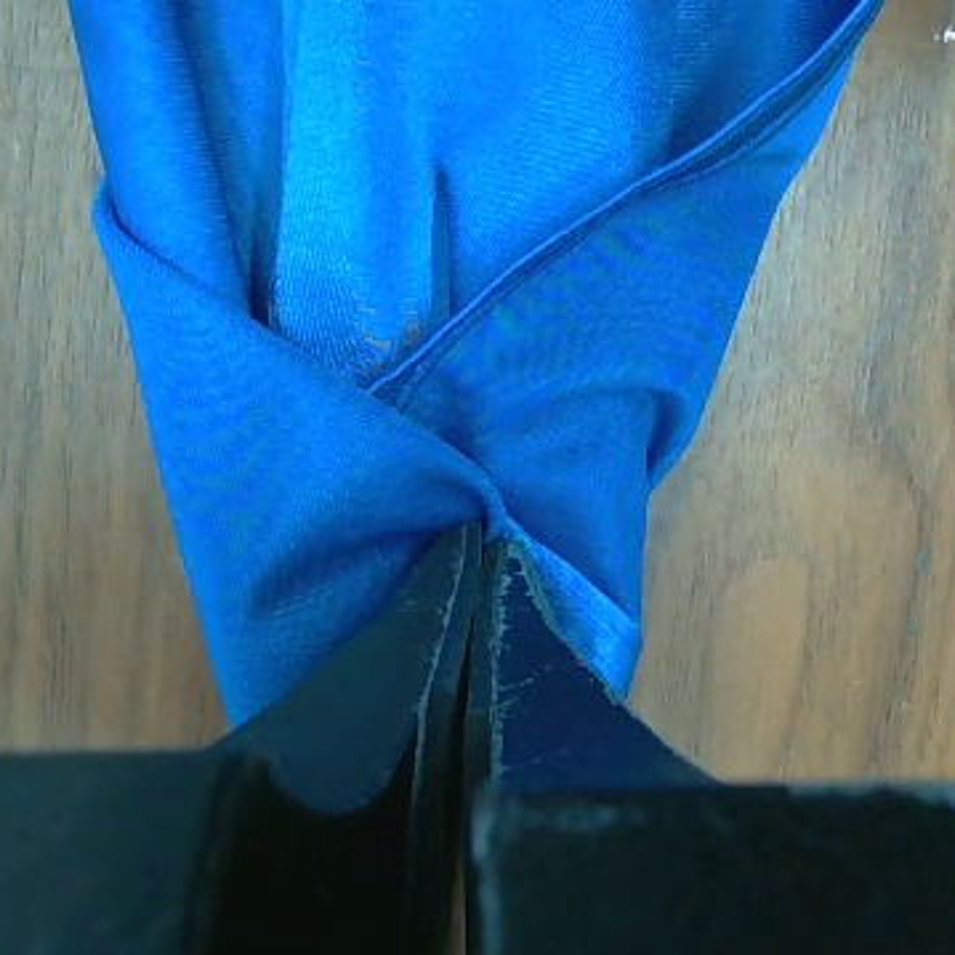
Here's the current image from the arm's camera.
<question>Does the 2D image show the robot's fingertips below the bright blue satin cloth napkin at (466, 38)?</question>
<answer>yes</answer>
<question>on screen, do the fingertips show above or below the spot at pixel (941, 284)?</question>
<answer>below</answer>
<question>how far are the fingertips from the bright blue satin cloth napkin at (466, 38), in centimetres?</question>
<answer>approx 7.4 cm</answer>
